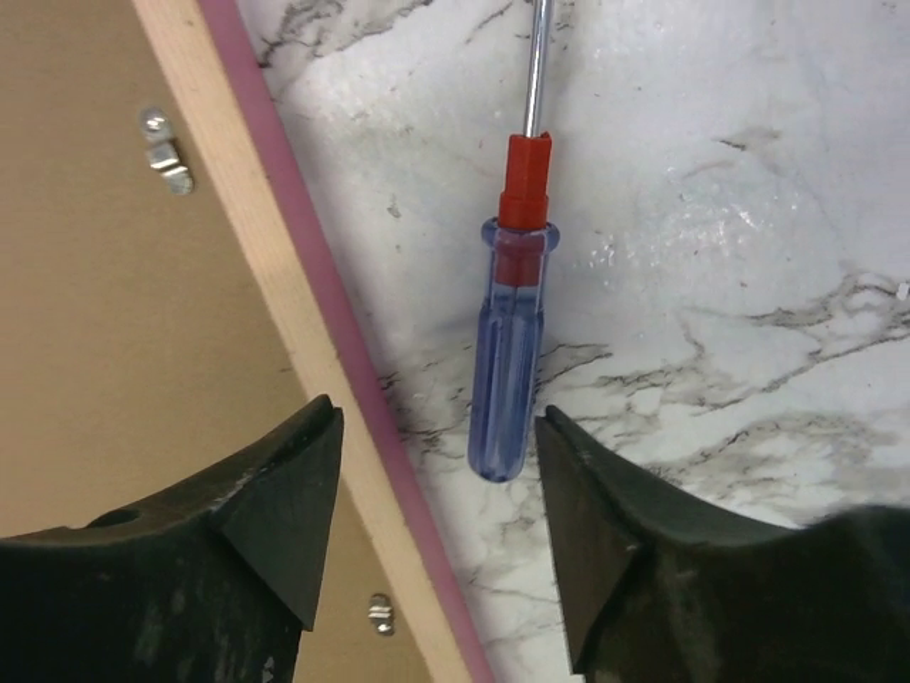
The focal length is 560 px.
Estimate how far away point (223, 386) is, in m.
0.18
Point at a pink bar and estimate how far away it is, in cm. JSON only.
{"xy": [225, 24], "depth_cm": 13.6}
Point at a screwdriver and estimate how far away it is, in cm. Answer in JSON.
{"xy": [519, 238], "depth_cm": 14.5}
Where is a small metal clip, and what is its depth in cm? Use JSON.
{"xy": [380, 612], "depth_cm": 21.9}
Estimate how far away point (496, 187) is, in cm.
15.4
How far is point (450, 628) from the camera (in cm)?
20.2
